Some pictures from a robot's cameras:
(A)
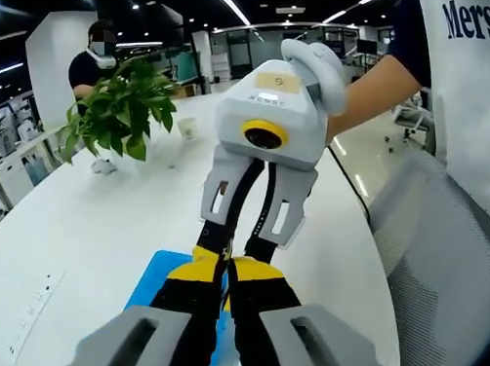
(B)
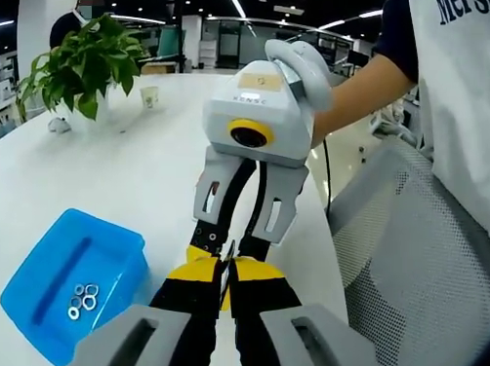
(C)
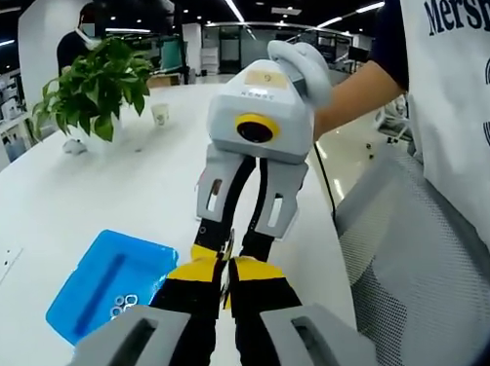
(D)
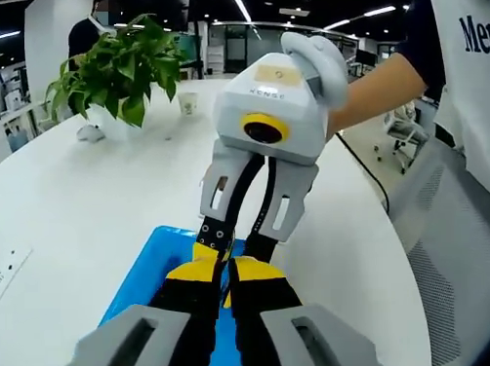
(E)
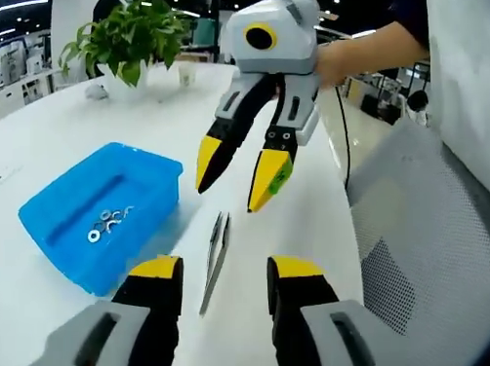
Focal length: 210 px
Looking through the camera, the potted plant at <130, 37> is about 33 cm away.
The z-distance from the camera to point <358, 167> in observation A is 192 cm.
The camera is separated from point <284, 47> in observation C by 12 cm.
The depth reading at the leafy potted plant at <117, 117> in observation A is 40 cm.
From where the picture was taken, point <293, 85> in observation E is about 17 cm away.
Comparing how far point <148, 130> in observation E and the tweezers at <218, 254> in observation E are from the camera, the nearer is the tweezers at <218, 254> in observation E.
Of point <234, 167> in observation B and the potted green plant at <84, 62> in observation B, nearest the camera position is point <234, 167> in observation B.
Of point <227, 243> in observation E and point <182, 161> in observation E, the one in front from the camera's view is point <227, 243> in observation E.
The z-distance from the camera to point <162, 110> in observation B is 65 cm.
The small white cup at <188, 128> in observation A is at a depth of 72 cm.
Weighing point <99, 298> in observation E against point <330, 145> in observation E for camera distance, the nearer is point <99, 298> in observation E.
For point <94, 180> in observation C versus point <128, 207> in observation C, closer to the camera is point <128, 207> in observation C.
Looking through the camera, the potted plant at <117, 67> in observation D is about 31 cm away.
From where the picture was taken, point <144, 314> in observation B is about 5 cm away.
